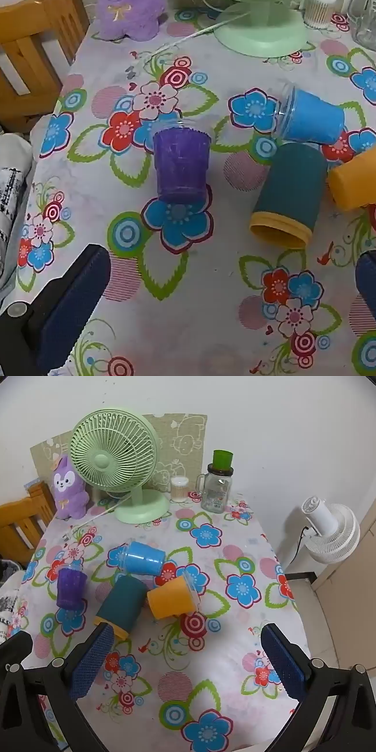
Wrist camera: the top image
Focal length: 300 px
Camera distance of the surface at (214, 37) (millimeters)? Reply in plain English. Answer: The surface at (214, 37) sits 483 mm from the camera.
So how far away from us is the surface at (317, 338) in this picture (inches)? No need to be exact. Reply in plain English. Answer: The z-distance from the camera to the surface at (317, 338) is 11 in.
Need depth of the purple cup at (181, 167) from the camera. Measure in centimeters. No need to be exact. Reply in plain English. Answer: The camera is separated from the purple cup at (181, 167) by 31 cm.
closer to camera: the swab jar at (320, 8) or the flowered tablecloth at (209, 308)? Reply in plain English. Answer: Depth-wise, of the swab jar at (320, 8) and the flowered tablecloth at (209, 308), the nearer is the flowered tablecloth.
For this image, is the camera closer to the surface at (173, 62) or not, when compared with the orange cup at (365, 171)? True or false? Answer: false
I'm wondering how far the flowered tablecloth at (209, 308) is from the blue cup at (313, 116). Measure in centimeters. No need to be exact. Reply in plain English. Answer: The distance of the blue cup at (313, 116) from the flowered tablecloth at (209, 308) is about 25 cm.
